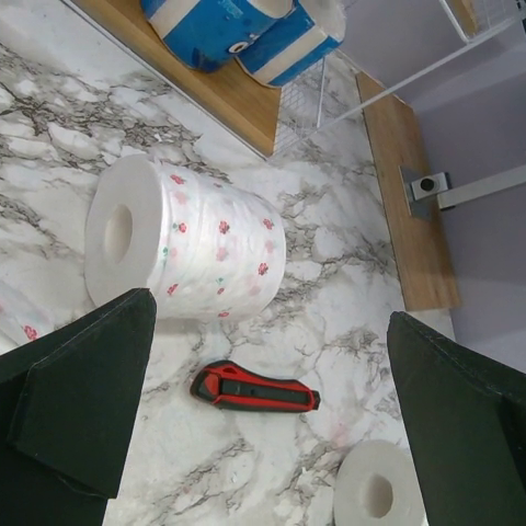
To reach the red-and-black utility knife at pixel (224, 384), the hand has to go left.
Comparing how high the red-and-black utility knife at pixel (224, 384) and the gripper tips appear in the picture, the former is lower.
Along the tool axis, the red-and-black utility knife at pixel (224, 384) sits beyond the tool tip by 3.1 inches.
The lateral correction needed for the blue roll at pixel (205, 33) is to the left.
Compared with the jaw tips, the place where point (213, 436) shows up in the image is lower.
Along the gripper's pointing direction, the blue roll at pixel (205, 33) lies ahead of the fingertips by 13.7 inches.
